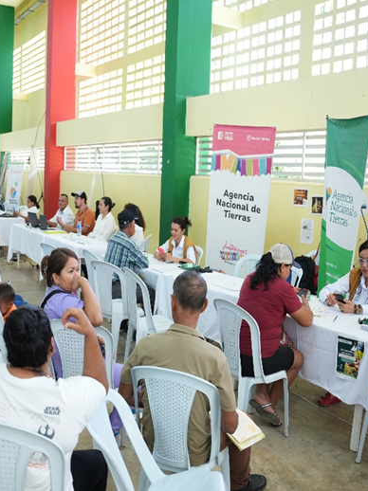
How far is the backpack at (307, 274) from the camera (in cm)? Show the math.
Edge pixels: (305, 256), (311, 293)
Actual span ~ 35.2 cm
Span in pixels = sqrt((311 - 305)**2 + (293 - 256)**2) = 37 px
Focal length ~ 530 px
Distance from the camera = focal length * actual span / span in pixels = 530 * 35.2 / 37 = 504.2 cm
